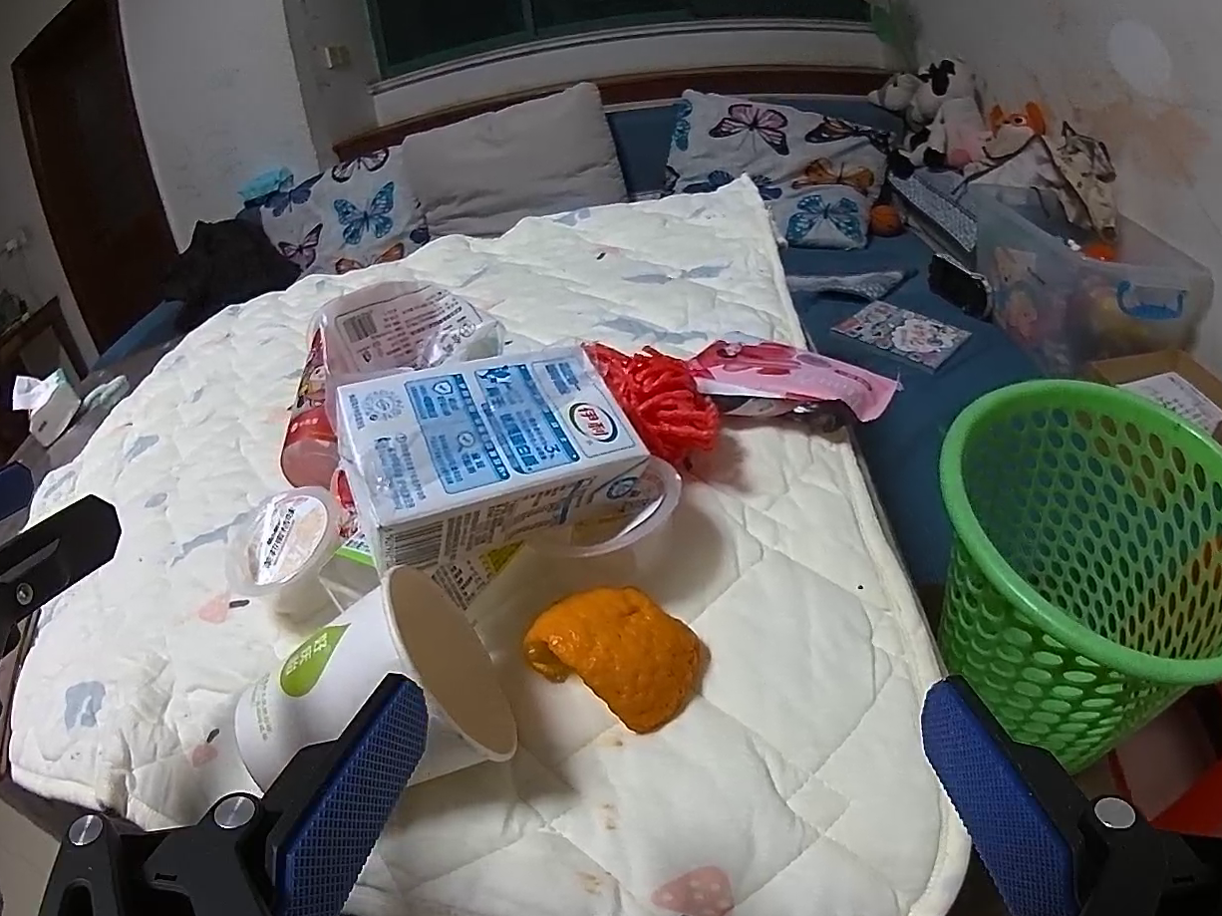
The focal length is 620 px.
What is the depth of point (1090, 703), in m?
0.29
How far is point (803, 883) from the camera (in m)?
0.17
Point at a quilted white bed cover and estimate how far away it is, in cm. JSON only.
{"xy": [781, 838], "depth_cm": 17.8}
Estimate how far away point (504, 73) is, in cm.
189.2
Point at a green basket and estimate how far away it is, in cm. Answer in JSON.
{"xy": [1119, 559], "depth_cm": 43.9}
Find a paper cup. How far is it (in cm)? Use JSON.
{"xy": [406, 627], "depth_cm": 16.3}
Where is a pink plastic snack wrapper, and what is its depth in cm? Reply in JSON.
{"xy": [770, 370], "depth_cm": 32.0}
